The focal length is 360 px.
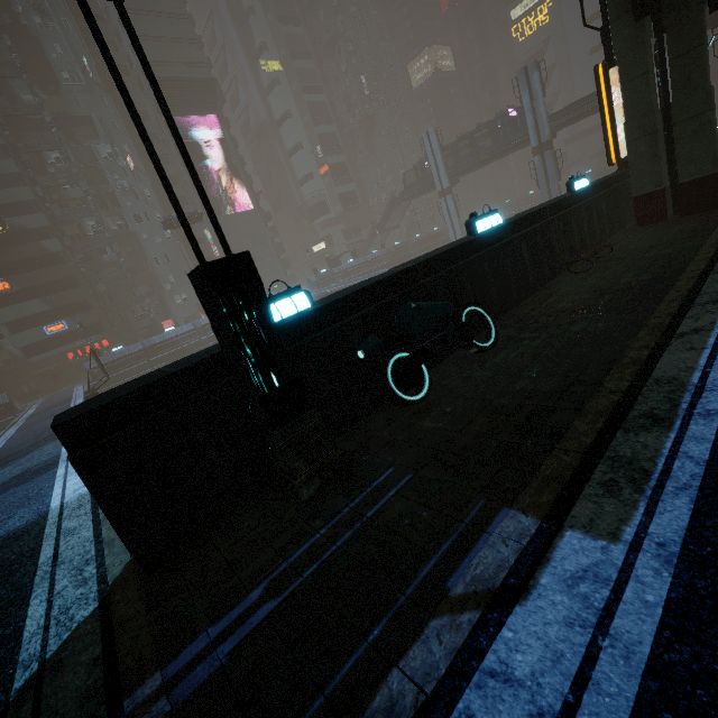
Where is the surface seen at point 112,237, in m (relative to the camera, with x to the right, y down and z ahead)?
(-32.17, -15.90, 46.91)

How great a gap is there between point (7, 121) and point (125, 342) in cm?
2877

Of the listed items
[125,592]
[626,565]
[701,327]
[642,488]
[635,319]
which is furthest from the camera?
[635,319]

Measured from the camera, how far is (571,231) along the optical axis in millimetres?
10984

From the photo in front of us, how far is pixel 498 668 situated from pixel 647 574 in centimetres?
115

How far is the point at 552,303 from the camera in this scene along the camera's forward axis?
8.31 m

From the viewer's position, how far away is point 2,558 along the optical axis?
5891mm

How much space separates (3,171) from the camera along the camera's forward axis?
131 ft

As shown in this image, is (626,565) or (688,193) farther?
(688,193)

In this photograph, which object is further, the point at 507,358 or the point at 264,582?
the point at 507,358

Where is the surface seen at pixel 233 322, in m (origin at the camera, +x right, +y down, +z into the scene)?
(-1.47, -0.43, 4.22)

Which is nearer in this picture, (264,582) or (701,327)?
(264,582)

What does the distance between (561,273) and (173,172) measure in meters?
61.4

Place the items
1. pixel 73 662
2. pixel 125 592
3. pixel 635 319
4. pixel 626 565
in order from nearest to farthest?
pixel 626 565 → pixel 73 662 → pixel 125 592 → pixel 635 319

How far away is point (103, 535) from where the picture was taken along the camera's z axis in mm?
5355

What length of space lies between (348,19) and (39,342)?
279ft

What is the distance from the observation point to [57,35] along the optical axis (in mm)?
45188

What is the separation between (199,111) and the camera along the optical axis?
53906 mm

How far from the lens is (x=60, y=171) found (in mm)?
45312

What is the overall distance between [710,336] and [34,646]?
342 inches

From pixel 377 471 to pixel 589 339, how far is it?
13.7 ft

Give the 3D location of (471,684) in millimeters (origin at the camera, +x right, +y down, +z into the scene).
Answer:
(675, 1950, 2148)

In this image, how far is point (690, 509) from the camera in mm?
2648
